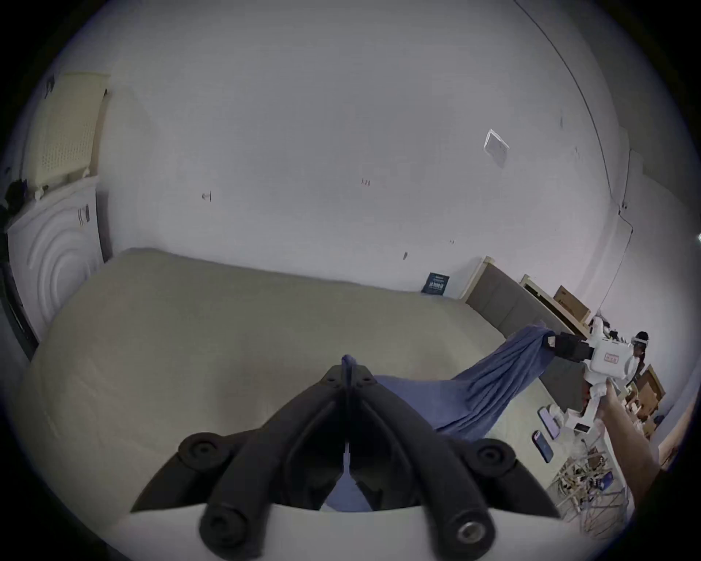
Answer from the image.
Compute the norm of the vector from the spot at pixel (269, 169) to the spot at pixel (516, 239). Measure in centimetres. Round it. That's roughly 166 cm.
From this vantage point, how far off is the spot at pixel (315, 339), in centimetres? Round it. Looks like 62 cm.
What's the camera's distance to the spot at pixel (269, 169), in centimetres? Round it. Maybe 69 cm.
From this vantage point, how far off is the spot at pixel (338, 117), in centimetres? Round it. Its depth is about 65 cm.
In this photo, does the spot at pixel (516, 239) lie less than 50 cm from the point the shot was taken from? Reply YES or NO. NO
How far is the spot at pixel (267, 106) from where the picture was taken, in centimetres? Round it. 55 cm.
